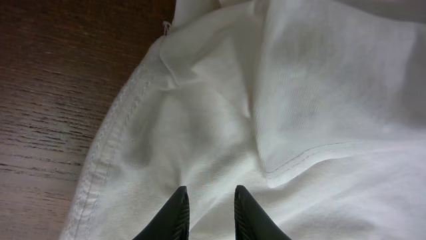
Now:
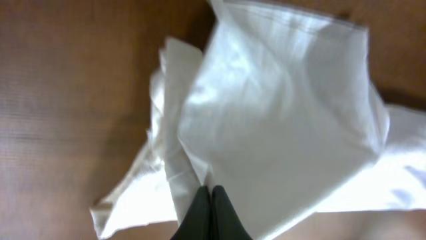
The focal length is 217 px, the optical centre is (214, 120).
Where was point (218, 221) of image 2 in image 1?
on the gripper
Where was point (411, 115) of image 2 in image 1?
out of view
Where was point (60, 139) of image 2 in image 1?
[36, 173]
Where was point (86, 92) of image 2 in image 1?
[72, 112]
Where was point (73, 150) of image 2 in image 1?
[52, 189]
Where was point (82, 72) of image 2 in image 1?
[66, 83]
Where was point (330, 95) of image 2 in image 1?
out of view
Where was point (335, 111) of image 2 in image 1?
out of view
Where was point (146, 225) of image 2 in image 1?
out of view
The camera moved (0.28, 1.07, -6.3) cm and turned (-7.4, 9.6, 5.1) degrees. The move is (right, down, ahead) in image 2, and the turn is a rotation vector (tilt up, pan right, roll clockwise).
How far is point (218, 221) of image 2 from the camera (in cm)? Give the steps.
In image 1: it moves with the camera, so can't triangulate
Depth ≈ 6.4 cm
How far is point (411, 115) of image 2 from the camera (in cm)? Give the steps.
In image 1: out of view, so can't triangulate
Depth ≈ 24.4 cm
